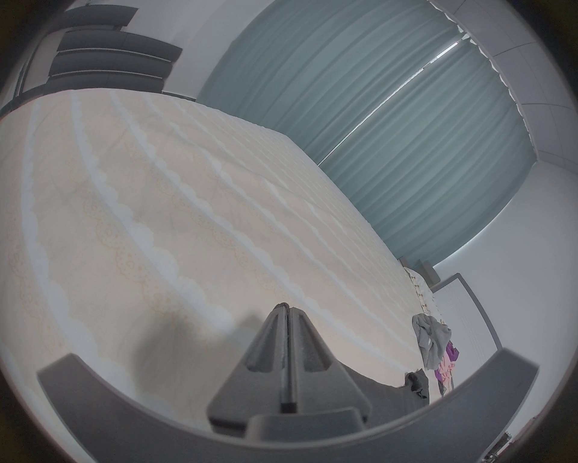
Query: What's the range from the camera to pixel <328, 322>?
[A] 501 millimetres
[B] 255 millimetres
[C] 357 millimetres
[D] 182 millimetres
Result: D
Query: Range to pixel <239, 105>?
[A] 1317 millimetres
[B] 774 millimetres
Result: A
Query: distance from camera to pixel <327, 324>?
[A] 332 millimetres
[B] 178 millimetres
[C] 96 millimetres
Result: B
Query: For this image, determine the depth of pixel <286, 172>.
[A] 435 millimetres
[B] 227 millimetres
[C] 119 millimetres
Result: A
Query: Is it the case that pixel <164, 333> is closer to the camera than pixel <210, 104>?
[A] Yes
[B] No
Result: A
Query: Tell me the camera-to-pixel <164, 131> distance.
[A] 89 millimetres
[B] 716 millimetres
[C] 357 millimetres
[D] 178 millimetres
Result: D
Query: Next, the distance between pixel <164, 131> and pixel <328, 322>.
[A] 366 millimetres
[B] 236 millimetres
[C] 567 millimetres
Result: A
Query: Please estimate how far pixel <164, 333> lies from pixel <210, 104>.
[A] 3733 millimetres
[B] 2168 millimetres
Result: B
